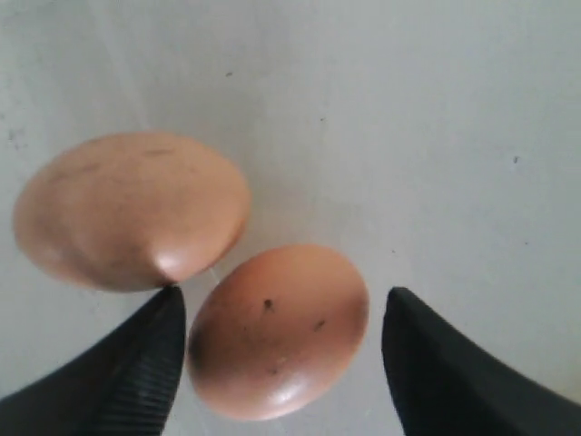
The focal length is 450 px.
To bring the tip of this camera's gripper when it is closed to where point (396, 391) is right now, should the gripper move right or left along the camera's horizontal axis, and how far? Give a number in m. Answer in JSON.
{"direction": "right", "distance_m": 0.026}

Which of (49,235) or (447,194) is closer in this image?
(49,235)

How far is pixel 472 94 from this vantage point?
0.158 meters

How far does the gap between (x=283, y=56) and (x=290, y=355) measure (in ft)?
0.303

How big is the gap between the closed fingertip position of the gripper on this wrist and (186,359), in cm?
3.0

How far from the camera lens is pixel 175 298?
0.358ft

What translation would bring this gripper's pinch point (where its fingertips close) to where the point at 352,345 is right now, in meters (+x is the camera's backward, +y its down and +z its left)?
(-0.003, 0.008, -0.018)

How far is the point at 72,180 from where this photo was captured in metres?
0.103

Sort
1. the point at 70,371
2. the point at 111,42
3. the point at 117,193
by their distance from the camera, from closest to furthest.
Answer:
the point at 70,371 → the point at 117,193 → the point at 111,42

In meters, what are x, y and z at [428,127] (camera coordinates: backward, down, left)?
(-0.158, -0.025, -0.049)

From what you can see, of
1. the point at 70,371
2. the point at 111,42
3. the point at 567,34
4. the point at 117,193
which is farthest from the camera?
the point at 567,34

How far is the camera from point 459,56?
6.12 inches

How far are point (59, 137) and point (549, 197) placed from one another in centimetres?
17.3

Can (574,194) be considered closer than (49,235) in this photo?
No

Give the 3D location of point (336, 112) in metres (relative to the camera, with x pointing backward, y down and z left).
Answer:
(-0.152, -0.030, -0.016)

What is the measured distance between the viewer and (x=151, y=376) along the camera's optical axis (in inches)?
3.65

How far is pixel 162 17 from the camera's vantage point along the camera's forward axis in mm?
139

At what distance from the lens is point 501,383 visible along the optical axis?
0.075m

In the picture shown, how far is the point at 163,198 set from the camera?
0.105m

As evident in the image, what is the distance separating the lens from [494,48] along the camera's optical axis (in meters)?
0.157

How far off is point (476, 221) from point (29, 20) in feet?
0.532

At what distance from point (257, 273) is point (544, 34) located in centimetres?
13.1

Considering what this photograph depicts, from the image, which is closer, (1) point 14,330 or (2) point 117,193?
(2) point 117,193

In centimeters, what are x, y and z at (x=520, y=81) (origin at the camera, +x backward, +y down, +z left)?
(-16.0, -4.2, -8.2)

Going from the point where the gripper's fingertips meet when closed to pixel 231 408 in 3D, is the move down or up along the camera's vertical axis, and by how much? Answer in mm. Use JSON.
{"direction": "down", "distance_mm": 22}

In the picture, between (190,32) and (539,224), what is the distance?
143 mm

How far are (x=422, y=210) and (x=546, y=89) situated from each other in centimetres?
6.2
